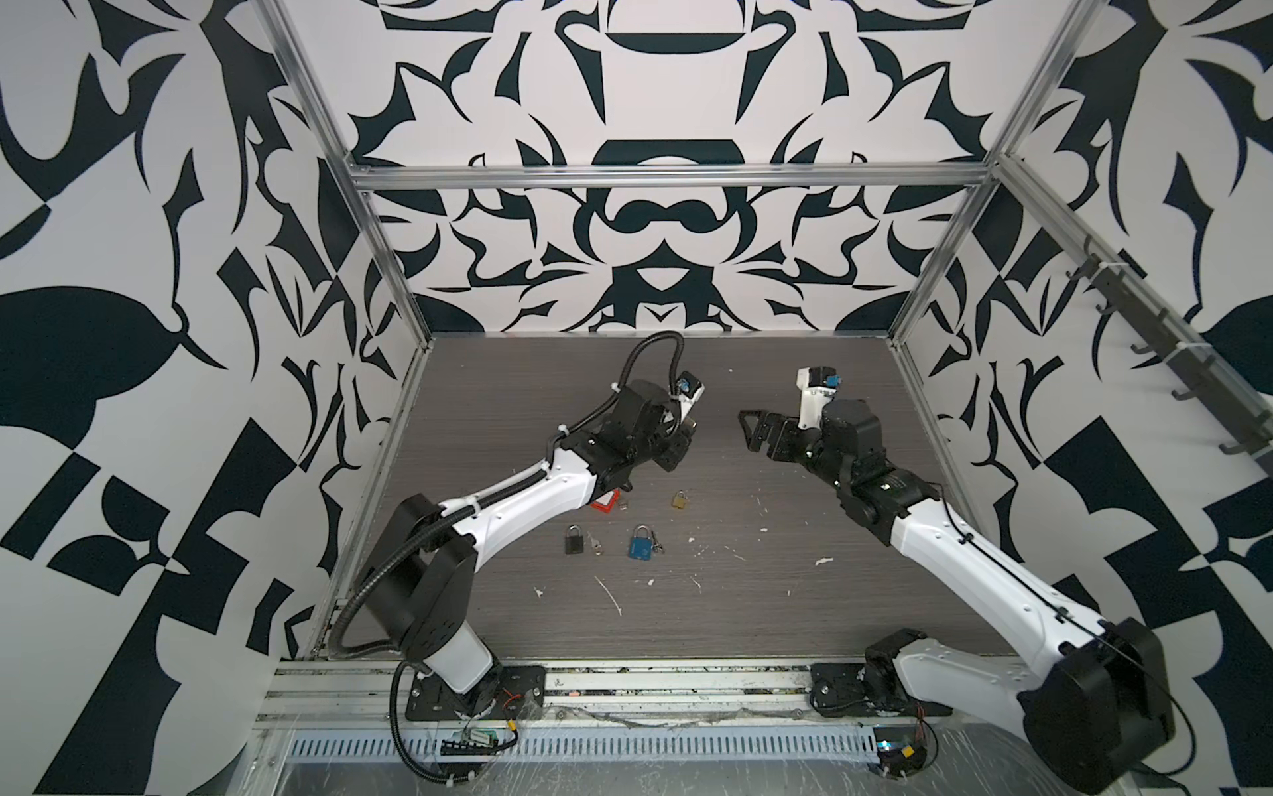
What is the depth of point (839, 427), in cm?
61.2
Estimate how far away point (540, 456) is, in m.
0.572
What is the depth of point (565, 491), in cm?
55.5
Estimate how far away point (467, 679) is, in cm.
61.8
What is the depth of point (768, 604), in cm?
84.9
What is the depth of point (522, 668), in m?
0.771
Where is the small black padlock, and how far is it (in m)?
(573, 542), 0.901 m
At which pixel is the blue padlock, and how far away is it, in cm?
(640, 548), 89.1 cm
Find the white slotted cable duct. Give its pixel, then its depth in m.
(811, 741), 0.721 m
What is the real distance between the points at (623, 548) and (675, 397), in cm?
34.1
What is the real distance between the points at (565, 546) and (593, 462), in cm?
35.4
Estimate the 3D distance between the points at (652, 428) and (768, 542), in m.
0.401
